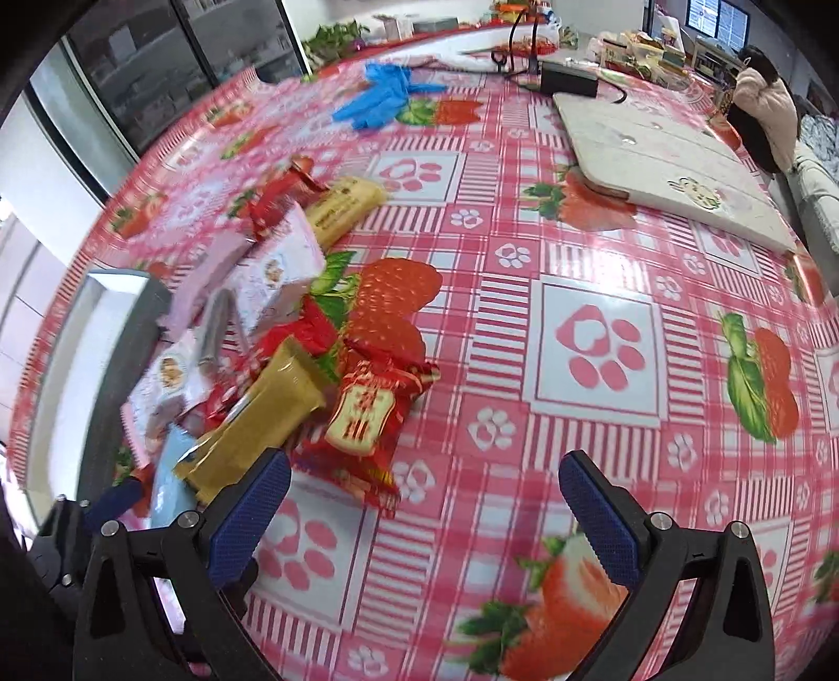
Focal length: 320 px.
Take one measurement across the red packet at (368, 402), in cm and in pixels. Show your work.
Physical span: about 5.9 cm
Edges: (341, 488), (386, 351)
Span in pixels = sqrt((386 - 341)^2 + (488 - 351)^2) = 144 px
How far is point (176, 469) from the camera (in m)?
0.118
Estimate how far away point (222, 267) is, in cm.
18.7
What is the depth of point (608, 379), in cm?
13.2
